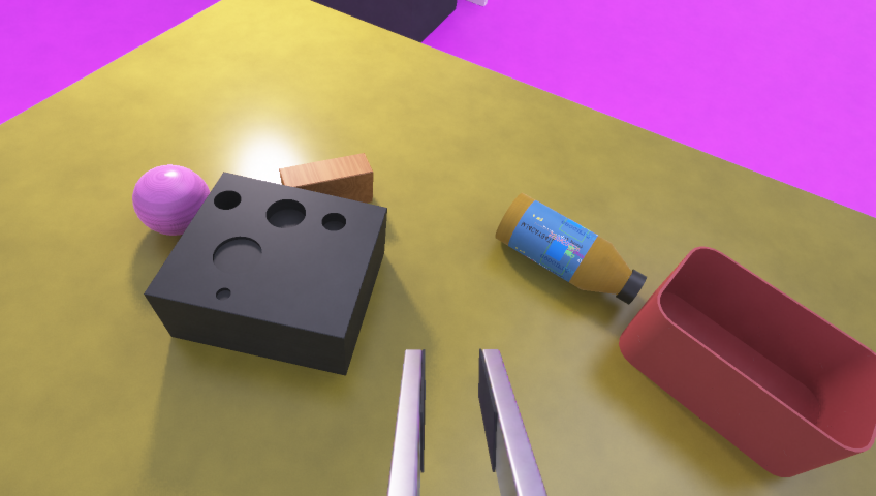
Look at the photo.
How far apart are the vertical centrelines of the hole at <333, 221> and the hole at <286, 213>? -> about 39 millimetres
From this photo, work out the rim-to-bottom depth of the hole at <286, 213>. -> about 12 millimetres
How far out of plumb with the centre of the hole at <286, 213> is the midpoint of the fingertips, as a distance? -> about 232 millimetres
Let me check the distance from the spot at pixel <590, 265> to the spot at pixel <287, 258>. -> about 256 millimetres
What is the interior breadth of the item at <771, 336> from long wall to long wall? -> about 96 millimetres
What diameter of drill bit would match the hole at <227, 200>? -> about 21 millimetres
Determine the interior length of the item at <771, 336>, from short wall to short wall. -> about 160 millimetres
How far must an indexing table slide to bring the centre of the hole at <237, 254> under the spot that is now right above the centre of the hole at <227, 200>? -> about 57 millimetres
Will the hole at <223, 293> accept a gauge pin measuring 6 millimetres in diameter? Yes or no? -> yes
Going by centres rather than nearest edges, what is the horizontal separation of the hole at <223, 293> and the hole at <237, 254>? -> about 35 millimetres
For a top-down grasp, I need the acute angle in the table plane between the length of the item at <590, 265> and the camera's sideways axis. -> about 35°
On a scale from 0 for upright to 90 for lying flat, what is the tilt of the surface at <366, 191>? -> about 0°
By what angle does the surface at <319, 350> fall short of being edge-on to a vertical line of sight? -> about 0°
